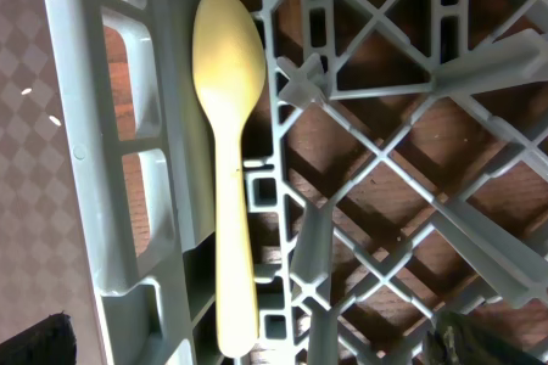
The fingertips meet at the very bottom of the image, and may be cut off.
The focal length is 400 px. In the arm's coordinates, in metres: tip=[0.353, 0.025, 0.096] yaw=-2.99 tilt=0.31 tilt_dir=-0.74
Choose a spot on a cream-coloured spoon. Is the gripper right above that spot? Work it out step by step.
Cream-coloured spoon: pixel (229, 63)
Where the gripper would land: (286, 244)
Offset right in the picture ≈ -0.021 m
Offset up in the picture ≈ 0.076 m
Picture right, in the arm's axes = (cos(yaw), sin(yaw)) = (cos(-2.99), sin(-2.99)) = (-0.989, -0.151)
Picture up, in the arm's axes = (-sin(yaw), cos(yaw)) = (0.151, -0.989)
Move = offset right × picture right + offset up × picture up = -0.021 × (-0.989, -0.151) + 0.076 × (0.151, -0.989) = (0.032, -0.072) m
Goal = tip + move = (0.353, 0.025) + (0.032, -0.072) = (0.385, -0.047) m
Length of the move = √(0.032² + (-0.072)²) = 0.079 m
Lined up (within 0.02 m)? 0.079 ≥ 0.02, so no
